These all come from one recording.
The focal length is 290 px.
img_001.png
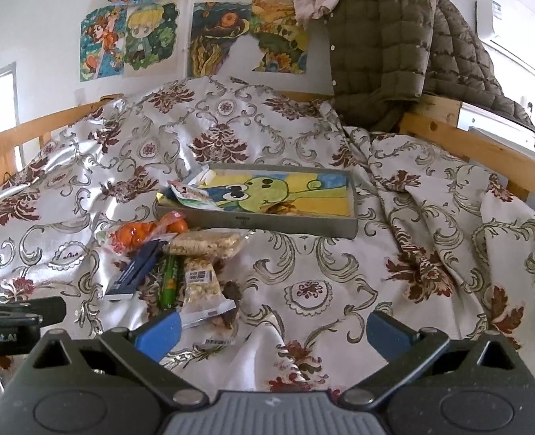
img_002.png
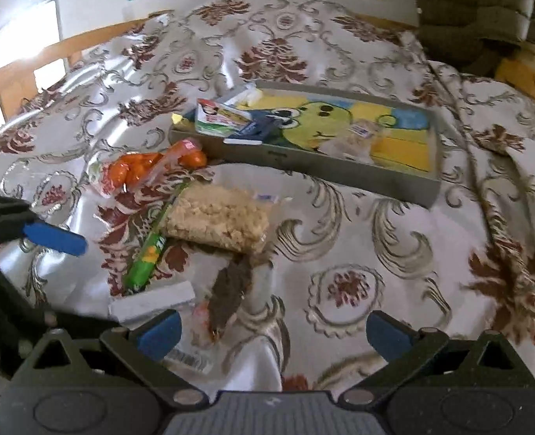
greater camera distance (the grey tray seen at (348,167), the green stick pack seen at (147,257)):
grey tray
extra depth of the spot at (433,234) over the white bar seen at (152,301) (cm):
3
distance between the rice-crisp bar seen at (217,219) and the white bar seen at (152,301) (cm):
9
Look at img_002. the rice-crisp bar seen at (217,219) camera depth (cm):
25
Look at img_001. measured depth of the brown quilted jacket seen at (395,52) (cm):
70
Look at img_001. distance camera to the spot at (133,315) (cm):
28
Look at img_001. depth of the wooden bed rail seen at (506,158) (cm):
41
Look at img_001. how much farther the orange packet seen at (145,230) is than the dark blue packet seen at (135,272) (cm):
8
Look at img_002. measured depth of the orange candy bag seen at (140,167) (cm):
32
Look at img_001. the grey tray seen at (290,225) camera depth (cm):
45
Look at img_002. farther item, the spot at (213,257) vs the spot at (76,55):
spot at (76,55)
